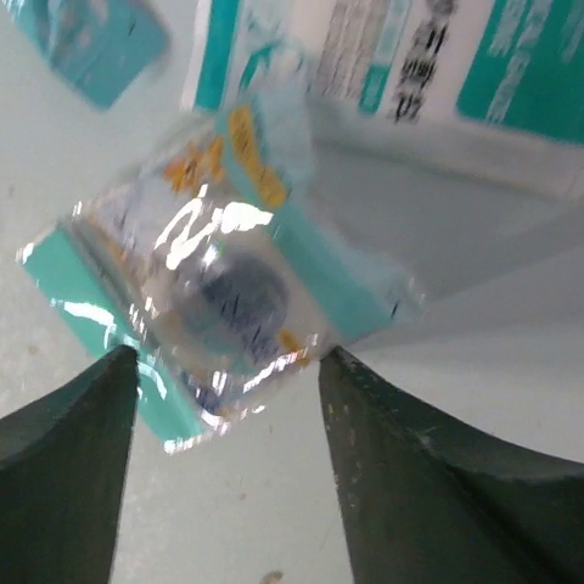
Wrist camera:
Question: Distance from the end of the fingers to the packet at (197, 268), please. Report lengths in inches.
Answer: The gap between the jaw tips and the packet at (197, 268) is about 1.4 in.

